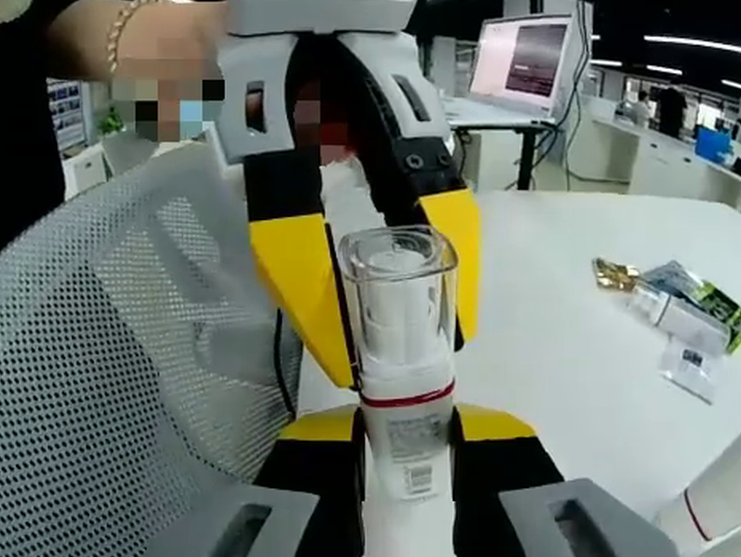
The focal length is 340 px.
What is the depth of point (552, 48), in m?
0.549
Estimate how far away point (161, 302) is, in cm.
16.4
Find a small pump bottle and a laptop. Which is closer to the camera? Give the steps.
Small pump bottle: pixel (405, 356), depth ≈ 8.4 cm
Laptop: pixel (518, 59), depth ≈ 64.6 cm
Depths: 8.4 < 64.6
Closer: small pump bottle
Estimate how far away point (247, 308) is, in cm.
23.0
